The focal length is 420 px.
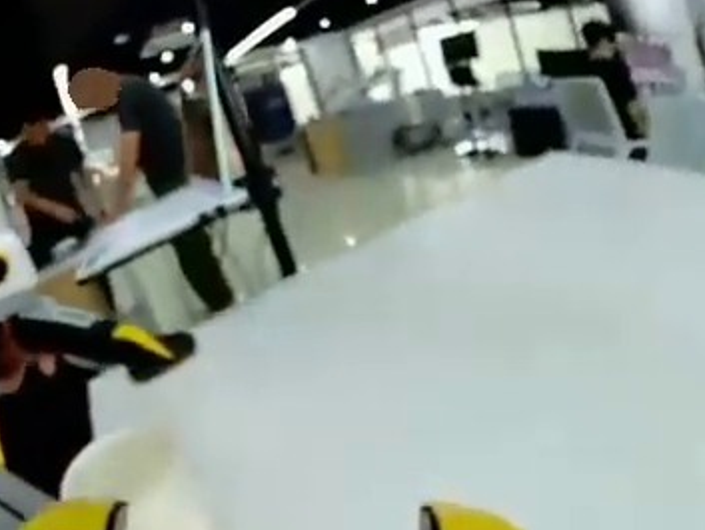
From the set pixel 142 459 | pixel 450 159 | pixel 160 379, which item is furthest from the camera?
pixel 450 159

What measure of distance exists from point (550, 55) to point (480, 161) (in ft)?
5.33

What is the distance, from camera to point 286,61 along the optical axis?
5072 millimetres

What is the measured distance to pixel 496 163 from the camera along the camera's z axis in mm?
4607

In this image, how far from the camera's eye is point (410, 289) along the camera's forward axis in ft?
1.73

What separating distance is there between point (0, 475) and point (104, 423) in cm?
20.0

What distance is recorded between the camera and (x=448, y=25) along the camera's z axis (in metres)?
4.87

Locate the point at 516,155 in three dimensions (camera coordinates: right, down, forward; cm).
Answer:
(188.3, -126.5, 447.0)

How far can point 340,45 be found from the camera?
5.10 m

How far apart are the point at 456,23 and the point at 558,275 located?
5524 mm

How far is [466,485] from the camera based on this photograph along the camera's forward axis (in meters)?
0.25

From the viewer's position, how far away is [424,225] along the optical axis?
734 millimetres

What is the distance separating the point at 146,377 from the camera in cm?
46.2

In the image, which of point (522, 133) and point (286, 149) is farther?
point (286, 149)

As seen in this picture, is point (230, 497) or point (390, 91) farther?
point (390, 91)

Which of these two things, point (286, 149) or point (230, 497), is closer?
point (230, 497)

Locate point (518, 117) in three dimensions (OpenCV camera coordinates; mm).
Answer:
(1791, -1576, 4073)

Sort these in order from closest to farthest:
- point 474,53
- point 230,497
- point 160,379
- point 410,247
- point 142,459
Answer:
1. point 142,459
2. point 230,497
3. point 160,379
4. point 410,247
5. point 474,53

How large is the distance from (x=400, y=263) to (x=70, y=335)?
1.477 ft

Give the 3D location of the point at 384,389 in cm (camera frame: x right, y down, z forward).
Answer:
(3.0, 10.8, 36.3)

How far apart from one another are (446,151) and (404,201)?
6.111 ft

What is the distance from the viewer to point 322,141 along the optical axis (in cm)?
513.1

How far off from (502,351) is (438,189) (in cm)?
390.5
